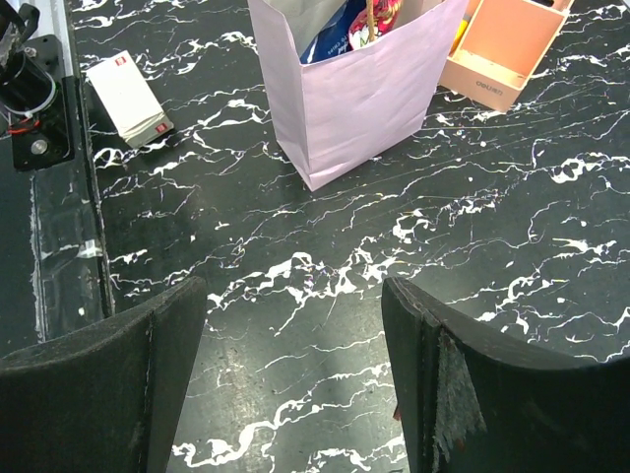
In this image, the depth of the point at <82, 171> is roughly 0.460 m.
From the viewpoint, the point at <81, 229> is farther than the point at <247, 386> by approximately 0.061 m.
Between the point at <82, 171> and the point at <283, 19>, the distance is 0.339 m.
